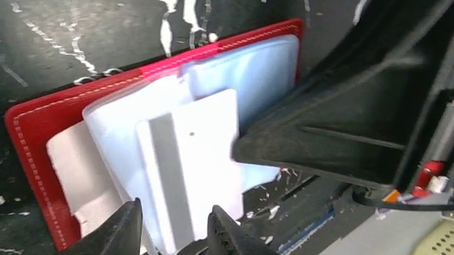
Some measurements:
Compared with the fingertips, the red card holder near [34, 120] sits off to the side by 5.4 centimetres to the left.
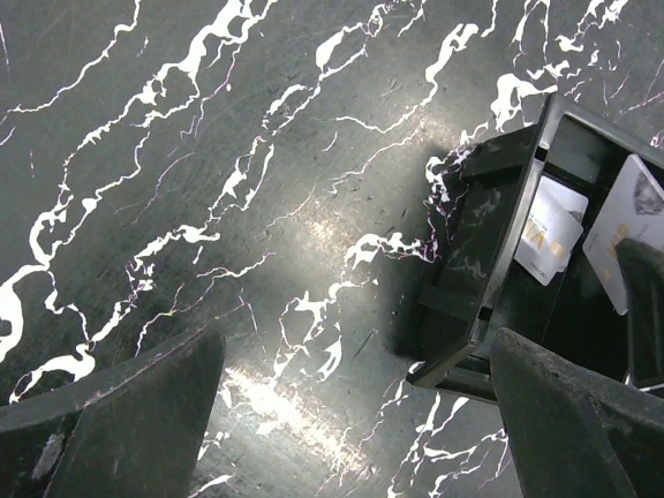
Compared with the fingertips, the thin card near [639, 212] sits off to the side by 14.7 centimetres to the right.
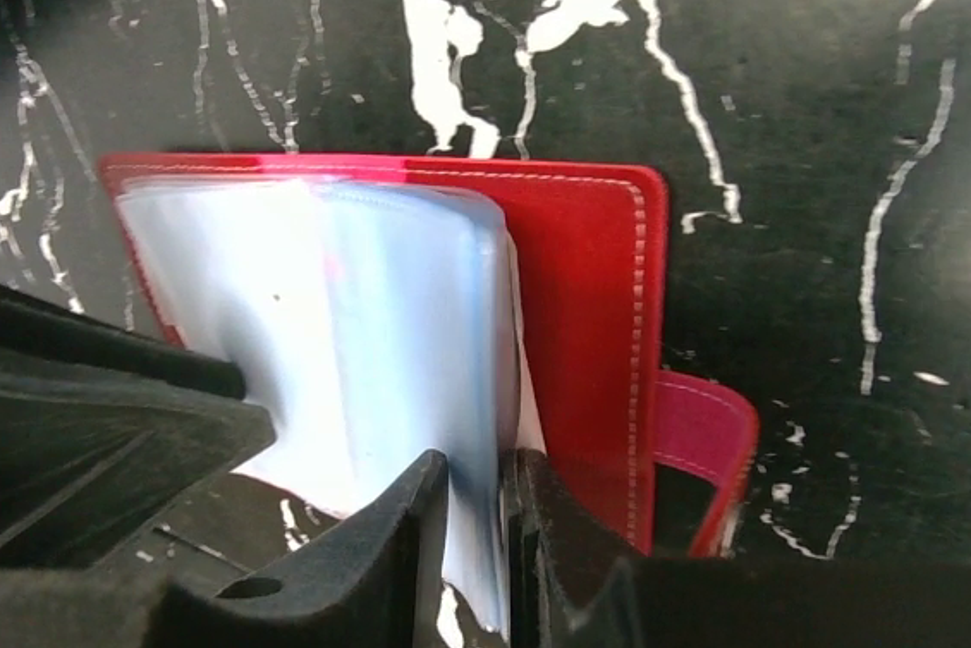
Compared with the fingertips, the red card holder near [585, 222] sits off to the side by 2.3 centimetres to the right.
